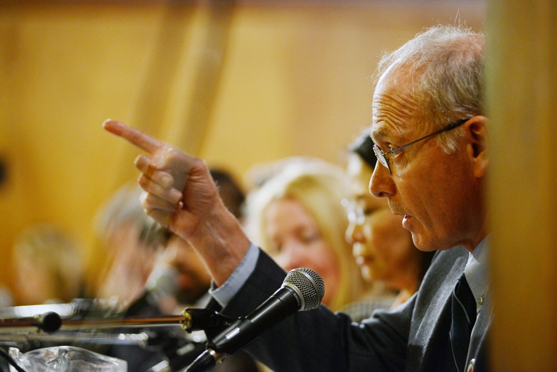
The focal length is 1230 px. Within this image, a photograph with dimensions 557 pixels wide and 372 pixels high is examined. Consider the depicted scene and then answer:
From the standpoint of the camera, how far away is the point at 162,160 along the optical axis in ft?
8.50

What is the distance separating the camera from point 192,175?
2.67 metres

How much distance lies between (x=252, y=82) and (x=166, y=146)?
7.18 meters

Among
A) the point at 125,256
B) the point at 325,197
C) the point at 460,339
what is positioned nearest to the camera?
the point at 460,339

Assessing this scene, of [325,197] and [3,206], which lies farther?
[3,206]

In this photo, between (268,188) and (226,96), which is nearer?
(268,188)

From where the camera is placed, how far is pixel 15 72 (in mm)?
9883

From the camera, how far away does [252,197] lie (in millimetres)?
5410

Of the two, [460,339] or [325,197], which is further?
[325,197]

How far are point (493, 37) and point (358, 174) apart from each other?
109 inches

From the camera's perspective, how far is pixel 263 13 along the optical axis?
31.2ft

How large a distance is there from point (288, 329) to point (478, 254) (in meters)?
0.57

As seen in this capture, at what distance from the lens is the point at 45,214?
10.1 meters

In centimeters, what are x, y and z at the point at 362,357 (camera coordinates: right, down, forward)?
(19, 38, 270)

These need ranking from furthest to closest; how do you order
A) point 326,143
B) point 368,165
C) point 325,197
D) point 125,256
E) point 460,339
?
point 326,143, point 125,256, point 325,197, point 368,165, point 460,339

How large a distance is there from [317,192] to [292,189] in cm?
11

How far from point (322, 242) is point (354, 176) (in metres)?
0.76

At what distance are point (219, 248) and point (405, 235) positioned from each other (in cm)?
129

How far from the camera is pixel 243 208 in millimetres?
5734

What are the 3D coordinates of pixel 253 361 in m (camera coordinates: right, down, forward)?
(-0.09, 0.67, 4.68)

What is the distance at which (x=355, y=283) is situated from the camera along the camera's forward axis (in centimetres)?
465

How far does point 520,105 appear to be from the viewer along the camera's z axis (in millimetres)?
1130

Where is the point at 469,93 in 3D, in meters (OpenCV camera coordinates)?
(0.34, -0.16, 2.17)
